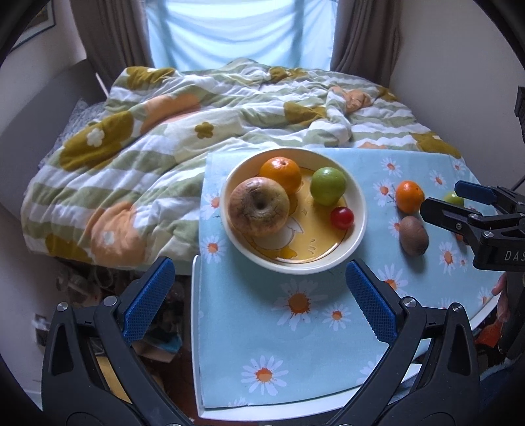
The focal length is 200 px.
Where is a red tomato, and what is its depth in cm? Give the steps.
Location: (341, 216)
Edge pixels: (342, 206), (342, 229)
Apparent size = 229 - 206 = 23 px
Physical size ≈ 3.0 cm
Depth = focal length × physical size / apparent size = 200 × 3.0 / 23 = 26.1 cm
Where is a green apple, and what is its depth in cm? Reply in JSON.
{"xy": [328, 182], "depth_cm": 25.3}
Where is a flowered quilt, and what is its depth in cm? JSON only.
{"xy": [115, 199], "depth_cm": 51.8}
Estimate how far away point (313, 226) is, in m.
0.269
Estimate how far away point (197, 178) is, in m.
0.506
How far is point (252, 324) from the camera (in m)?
0.203
